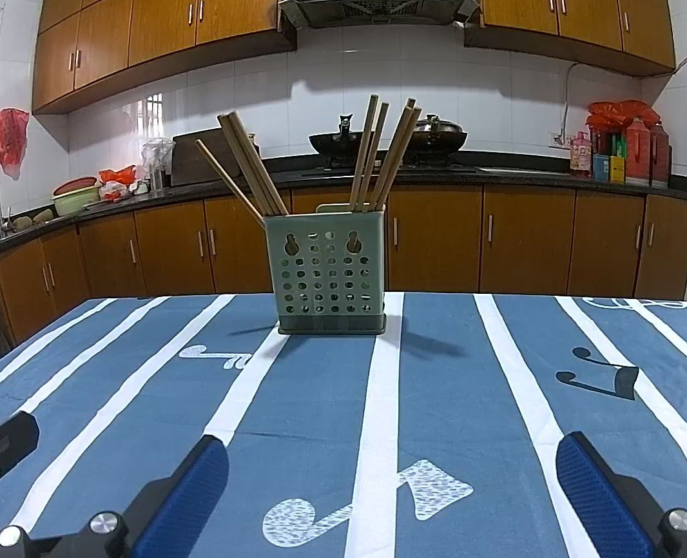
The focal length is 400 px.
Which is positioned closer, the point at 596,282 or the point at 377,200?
the point at 377,200

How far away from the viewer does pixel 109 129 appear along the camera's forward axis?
2.124m

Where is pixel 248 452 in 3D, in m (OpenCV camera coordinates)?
(-0.076, 0.130, 0.278)

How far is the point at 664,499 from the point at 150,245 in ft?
6.256

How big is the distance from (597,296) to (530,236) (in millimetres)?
467

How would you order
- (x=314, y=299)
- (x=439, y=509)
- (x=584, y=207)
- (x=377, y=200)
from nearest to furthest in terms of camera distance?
(x=439, y=509) → (x=377, y=200) → (x=314, y=299) → (x=584, y=207)

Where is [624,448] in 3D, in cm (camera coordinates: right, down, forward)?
(21.8, 12.8, 23.1)

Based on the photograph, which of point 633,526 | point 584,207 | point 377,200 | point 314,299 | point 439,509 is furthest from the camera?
point 584,207

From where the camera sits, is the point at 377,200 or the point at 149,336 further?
the point at 149,336

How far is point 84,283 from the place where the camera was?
5.717 ft

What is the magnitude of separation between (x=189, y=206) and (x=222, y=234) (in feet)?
0.652

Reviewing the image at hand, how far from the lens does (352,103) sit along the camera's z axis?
198.6 centimetres

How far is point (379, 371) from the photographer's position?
38.4 centimetres

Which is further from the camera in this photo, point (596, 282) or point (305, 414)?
point (596, 282)

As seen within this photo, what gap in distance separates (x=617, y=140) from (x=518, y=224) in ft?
3.160

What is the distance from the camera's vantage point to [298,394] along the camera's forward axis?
35.4cm

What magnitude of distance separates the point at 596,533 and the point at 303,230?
1.316 ft

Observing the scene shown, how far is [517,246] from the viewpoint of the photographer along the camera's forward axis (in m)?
1.550

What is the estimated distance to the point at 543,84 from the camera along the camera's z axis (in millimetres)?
1831

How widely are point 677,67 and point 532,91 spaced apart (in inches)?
35.55

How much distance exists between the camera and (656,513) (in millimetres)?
51

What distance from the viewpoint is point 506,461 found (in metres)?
0.244

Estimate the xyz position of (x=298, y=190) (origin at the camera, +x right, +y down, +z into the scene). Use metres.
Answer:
(-0.187, -0.359, 1.575)
